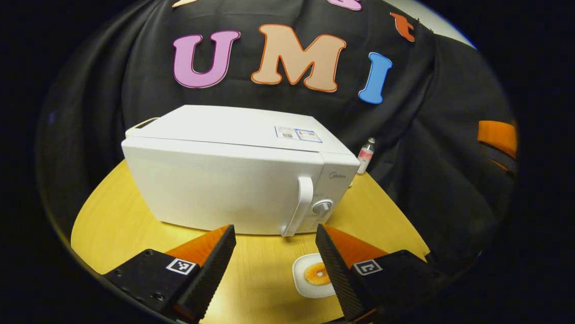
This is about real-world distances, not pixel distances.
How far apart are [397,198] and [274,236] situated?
3.035 ft

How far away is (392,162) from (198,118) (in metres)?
1.007

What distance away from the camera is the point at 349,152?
265 mm

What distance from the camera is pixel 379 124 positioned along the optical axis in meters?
0.663

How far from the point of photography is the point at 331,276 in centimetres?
8.6

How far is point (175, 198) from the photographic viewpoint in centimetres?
23.3

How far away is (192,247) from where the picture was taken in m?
0.089

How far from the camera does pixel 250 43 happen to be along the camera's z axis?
1.461 feet

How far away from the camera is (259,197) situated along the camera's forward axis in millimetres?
254

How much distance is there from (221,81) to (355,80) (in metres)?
0.563

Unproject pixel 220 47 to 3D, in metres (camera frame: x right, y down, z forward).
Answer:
(-0.254, -0.513, 0.440)

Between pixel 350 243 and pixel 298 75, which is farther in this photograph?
pixel 298 75

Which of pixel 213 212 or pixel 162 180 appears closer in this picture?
pixel 162 180

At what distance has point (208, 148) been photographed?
19.9 cm

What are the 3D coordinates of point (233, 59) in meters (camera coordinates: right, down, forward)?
(-0.202, -0.453, 0.483)

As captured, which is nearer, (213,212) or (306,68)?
(213,212)

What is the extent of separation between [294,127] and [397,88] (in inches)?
25.18

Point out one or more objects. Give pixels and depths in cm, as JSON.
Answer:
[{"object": "shut microwave", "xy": [235, 176], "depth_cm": 22.3}]
